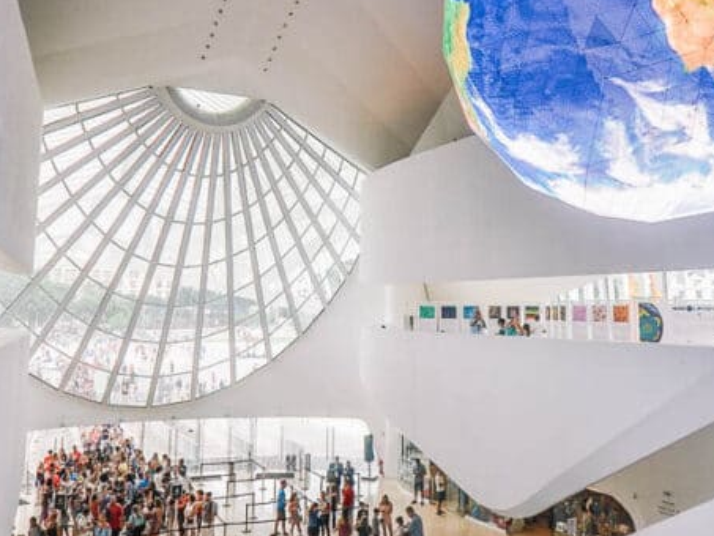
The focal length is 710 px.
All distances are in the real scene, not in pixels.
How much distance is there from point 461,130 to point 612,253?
6501mm

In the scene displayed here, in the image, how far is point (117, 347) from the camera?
2358cm

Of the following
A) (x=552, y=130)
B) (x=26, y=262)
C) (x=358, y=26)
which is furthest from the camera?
(x=358, y=26)

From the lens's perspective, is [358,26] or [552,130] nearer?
[552,130]

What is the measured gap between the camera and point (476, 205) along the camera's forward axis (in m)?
12.7

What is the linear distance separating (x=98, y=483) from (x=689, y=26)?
1949cm

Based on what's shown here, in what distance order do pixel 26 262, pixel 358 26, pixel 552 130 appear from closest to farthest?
pixel 552 130
pixel 26 262
pixel 358 26

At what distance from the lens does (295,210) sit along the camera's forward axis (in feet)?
85.2

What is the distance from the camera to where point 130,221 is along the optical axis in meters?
23.9

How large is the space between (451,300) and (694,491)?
10796 mm

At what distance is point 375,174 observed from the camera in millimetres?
16785

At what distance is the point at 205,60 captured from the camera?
15.2m

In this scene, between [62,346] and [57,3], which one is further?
[62,346]

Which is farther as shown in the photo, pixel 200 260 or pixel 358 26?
pixel 200 260

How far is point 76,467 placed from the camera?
70.2 feet

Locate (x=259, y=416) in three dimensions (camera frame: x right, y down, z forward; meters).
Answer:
(-3.18, 4.88, 24.34)

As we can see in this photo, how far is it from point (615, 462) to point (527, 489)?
1.61 meters

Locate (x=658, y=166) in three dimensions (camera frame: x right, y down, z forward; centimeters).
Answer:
(151, -51, 347)

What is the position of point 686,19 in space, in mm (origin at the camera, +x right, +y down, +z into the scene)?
(1485, -1119, 3075)

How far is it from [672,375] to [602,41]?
6660 millimetres

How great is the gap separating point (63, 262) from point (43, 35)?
12153mm

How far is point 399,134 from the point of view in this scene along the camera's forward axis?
56.3ft

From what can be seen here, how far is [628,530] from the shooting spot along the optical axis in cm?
1470
